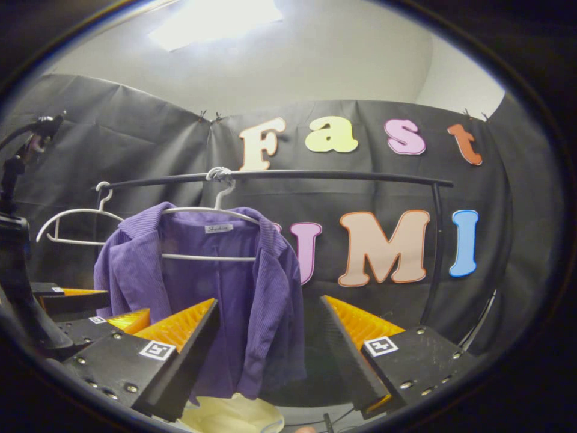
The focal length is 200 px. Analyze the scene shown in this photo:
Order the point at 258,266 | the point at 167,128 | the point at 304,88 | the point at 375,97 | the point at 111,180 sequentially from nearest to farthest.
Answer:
the point at 258,266
the point at 111,180
the point at 167,128
the point at 375,97
the point at 304,88

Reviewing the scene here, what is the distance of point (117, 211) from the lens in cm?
48.5

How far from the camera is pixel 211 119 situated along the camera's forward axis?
1.08 m

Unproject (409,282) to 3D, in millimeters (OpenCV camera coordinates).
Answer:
(484, 283, 600)

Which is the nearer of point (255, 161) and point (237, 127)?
point (255, 161)

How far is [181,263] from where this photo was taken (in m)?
0.27

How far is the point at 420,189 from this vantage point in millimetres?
652

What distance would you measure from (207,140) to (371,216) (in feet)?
3.28

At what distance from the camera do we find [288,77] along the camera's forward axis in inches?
38.04

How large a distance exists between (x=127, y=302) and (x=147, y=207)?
0.58 m

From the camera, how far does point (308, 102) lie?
91.9 cm

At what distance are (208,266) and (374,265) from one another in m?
0.57

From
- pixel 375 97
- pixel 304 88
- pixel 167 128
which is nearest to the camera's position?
pixel 167 128

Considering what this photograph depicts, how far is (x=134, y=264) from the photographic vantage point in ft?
0.58

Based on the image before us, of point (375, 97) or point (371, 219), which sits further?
point (375, 97)

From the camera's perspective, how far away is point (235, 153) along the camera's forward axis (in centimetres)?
92.7

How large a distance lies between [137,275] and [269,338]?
25.0 cm

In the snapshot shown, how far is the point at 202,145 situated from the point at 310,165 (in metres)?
0.64

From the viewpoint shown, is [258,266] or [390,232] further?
[390,232]

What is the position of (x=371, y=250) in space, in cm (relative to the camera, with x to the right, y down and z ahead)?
(30.4, 13.6, 63.7)

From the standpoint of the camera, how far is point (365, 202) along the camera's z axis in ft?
2.26

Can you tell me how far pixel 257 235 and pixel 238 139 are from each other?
80.6cm

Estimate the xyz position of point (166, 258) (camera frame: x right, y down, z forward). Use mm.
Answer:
(-188, 74, 248)
